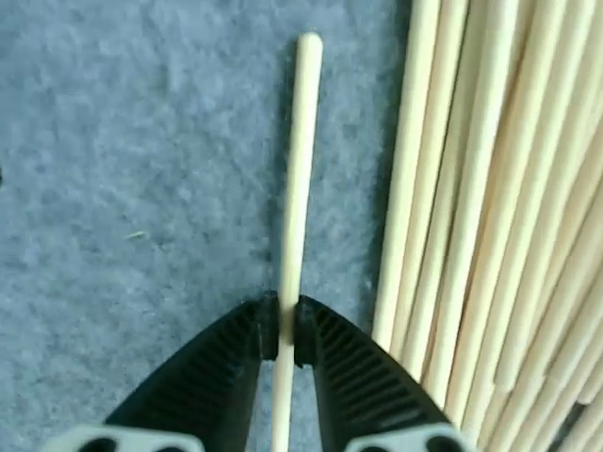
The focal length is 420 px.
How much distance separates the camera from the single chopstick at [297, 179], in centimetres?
Approximately 10.8 cm.

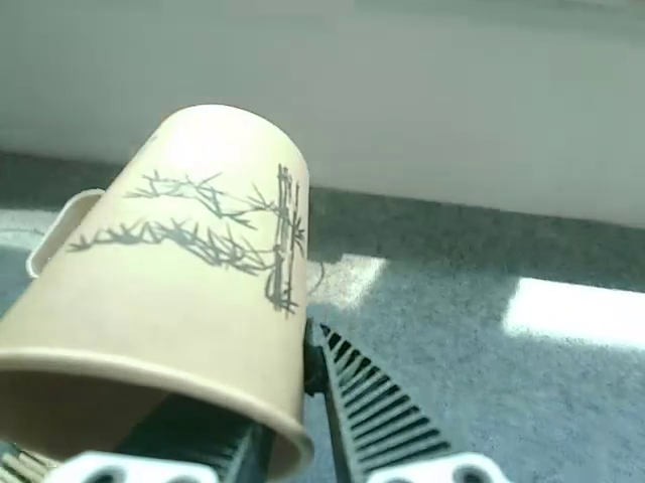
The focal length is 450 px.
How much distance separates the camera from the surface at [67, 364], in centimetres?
Approximately 7.5 cm.

